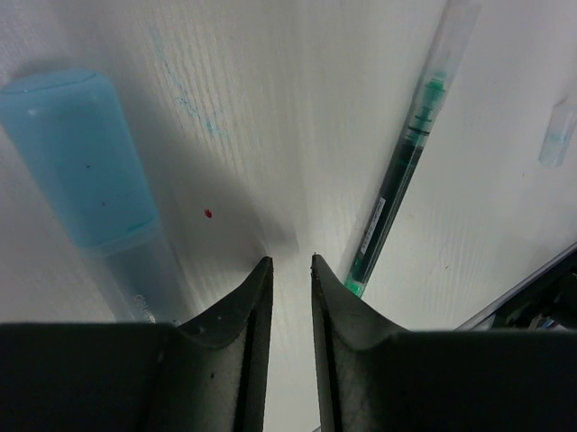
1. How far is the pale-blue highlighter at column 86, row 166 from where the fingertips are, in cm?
roughly 8.7 centimetres
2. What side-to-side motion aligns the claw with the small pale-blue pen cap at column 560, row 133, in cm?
right 17.6 centimetres
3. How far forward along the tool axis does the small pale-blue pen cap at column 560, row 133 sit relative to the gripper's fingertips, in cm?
roughly 10.6 centimetres
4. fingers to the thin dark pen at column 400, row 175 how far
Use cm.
roughly 6.5 centimetres
